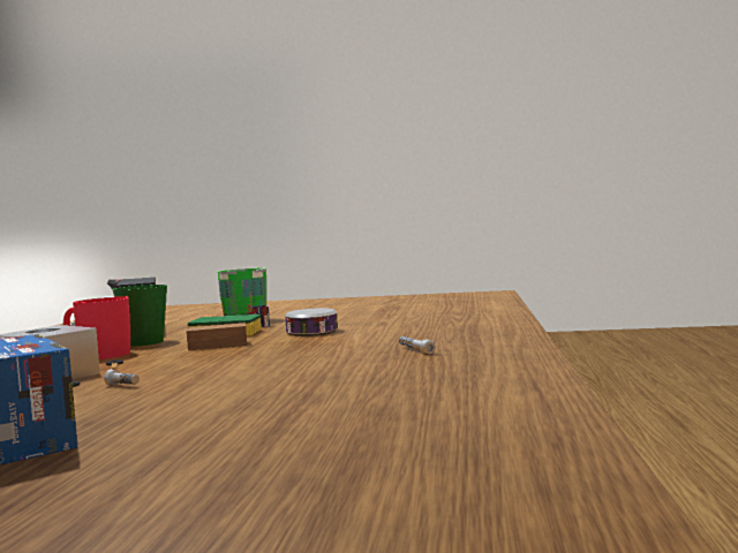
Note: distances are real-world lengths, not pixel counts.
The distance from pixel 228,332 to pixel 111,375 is 9.8 inches.
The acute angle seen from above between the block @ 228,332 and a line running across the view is 12°.
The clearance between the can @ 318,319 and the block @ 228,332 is 2.8 inches.
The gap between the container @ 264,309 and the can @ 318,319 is 3.5 inches.
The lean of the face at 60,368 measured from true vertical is 0°.
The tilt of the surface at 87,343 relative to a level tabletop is 90°.
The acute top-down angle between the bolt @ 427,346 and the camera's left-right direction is 65°.
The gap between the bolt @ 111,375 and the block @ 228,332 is 8.2 inches.
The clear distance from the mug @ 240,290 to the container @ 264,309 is 1.2 inches.
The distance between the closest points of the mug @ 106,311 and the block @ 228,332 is 3.3 inches.
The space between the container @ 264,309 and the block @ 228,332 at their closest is 5.9 inches.
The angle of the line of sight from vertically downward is 86°.
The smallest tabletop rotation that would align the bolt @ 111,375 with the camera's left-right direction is 29°.
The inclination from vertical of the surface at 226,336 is 0°.
